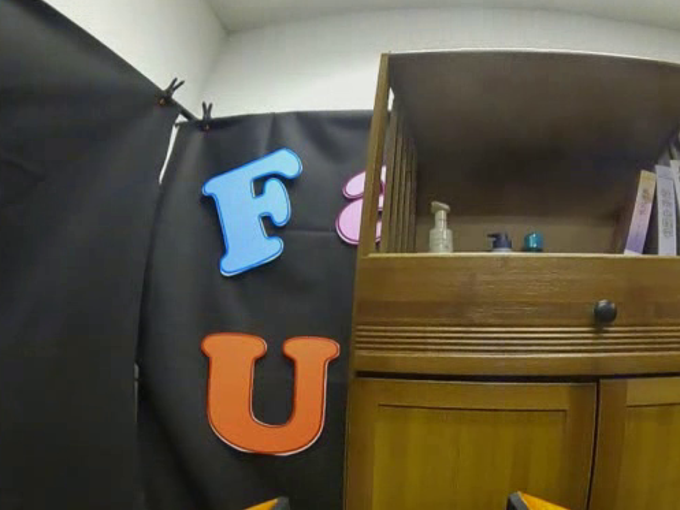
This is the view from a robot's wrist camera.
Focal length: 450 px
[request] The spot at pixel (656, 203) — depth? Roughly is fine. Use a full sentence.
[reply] The depth of the spot at pixel (656, 203) is 56 cm.
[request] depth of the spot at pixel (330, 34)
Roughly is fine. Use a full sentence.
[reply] From where the picture was taken, the spot at pixel (330, 34) is about 183 cm away.
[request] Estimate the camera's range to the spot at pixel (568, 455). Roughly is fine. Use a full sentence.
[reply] The spot at pixel (568, 455) appears at a camera distance of 35 cm.
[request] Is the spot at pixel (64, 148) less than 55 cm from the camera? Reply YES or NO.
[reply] NO
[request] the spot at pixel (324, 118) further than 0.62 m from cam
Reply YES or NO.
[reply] YES
